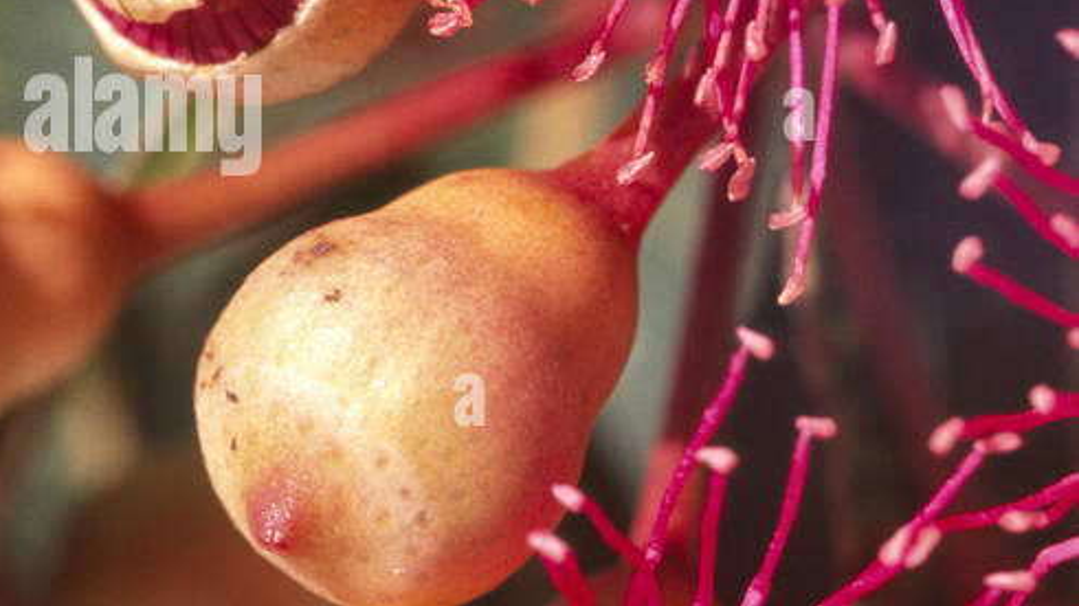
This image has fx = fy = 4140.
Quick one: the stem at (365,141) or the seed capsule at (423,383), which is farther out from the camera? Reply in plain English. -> Of the seed capsule at (423,383) and the stem at (365,141), the more remote from the camera is the stem.
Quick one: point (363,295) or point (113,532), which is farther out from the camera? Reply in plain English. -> Of point (113,532) and point (363,295), the more remote from the camera is point (113,532).
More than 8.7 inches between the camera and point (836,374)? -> Nope
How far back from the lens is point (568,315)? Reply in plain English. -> The distance between the lens and point (568,315) is 5.2 inches.
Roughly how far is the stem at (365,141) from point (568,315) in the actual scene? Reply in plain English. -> The stem at (365,141) and point (568,315) sit about 0.8 inches from each other.
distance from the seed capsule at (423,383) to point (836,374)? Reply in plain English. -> Straight-line distance, the seed capsule at (423,383) to point (836,374): 0.9 inches.
